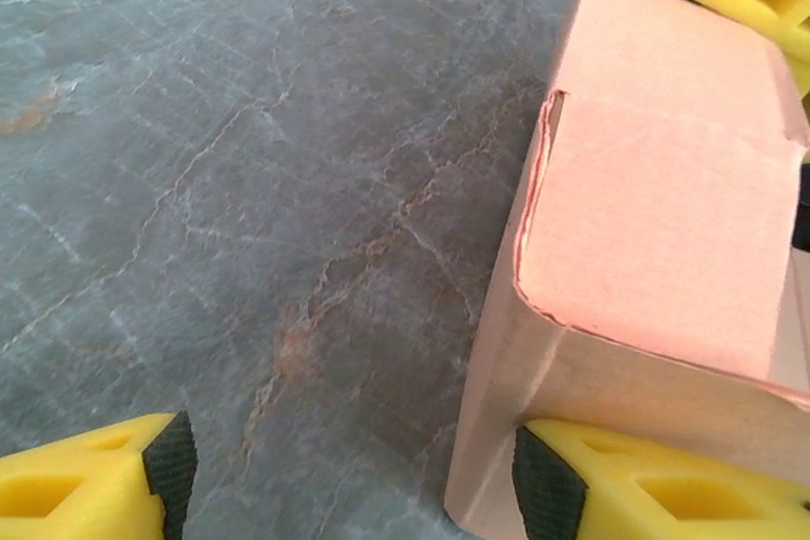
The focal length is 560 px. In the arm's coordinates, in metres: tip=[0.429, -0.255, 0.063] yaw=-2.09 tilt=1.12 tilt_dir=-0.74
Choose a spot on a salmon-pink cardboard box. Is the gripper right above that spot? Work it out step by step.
Salmon-pink cardboard box: at (629, 321)
Spot straight below the gripper: (275, 492)
Offset right in the image: about 0.022 m
Offset up in the image: about 0.007 m
Image right, in the arm's axes = (cos(yaw), sin(yaw)) = (cos(-2.09), sin(-2.09)) = (-0.496, -0.868)
Image up, in the arm's axes = (-sin(yaw), cos(yaw)) = (0.868, -0.496)
Move = offset right * image right + offset up * image up = 0.022 * (-0.496, -0.868) + 0.007 * (0.868, -0.496) = (-0.005, -0.023) m
Goal = tip + move = (0.429, -0.255) + (-0.005, -0.023) = (0.424, -0.278) m
Distance to move = sqrt((-0.005)^2 + (-0.023)^2) = 0.024 m
Lined up (within 0.02 m)? 0.024 >= 0.02, so no
